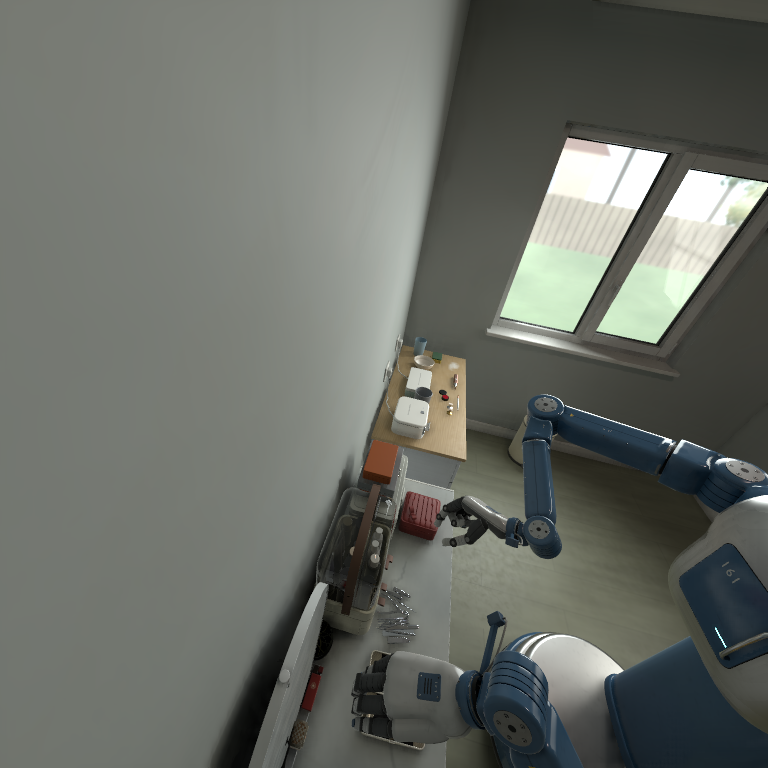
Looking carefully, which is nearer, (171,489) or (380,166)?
(171,489)

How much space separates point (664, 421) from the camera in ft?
7.943

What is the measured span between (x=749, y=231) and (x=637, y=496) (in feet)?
6.010

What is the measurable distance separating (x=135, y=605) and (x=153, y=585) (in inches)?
0.60

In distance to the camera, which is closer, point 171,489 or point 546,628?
point 171,489

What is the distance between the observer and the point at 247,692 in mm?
551

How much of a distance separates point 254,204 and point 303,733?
977 mm

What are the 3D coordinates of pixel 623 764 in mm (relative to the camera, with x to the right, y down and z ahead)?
(800, 1270, 1077)

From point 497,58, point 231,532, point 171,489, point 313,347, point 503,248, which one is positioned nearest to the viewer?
point 171,489

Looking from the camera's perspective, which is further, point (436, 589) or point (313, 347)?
point (436, 589)

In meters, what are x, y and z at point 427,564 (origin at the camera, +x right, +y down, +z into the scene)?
(0.145, 0.600, 1.072)

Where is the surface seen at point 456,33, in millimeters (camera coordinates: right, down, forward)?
(281, -1361, 1253)

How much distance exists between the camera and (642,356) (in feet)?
7.471

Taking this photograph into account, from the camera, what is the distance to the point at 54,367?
0.138 meters

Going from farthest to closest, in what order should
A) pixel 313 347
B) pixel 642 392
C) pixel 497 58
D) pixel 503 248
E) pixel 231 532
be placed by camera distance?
pixel 642 392, pixel 503 248, pixel 497 58, pixel 313 347, pixel 231 532

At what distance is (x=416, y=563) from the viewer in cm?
106.9

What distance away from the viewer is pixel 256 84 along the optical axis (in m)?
0.220

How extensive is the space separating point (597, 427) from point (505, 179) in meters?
1.530

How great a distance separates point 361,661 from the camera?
0.844 meters

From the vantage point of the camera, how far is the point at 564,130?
1719 millimetres

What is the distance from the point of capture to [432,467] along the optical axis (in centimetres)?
156.8

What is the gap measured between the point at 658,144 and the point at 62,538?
255.9cm

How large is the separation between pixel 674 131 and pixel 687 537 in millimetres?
2472
